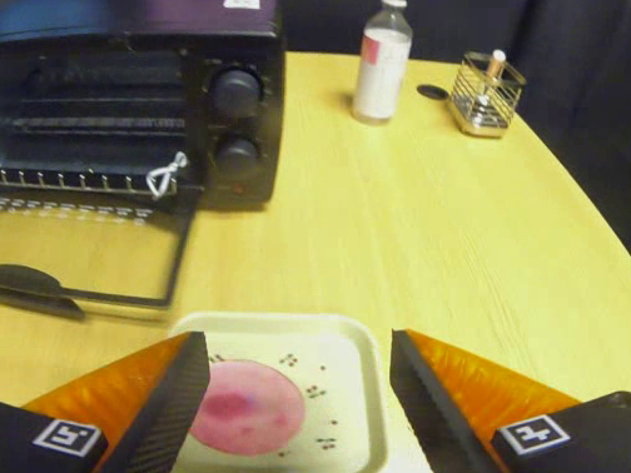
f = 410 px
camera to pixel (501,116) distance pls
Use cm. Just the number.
52.3
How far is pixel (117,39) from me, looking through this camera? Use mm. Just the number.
229
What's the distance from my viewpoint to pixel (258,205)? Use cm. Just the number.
39.5
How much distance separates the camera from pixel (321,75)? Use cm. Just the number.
64.1
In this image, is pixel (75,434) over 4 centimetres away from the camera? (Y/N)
Y.
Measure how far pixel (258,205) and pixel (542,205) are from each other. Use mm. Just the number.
329
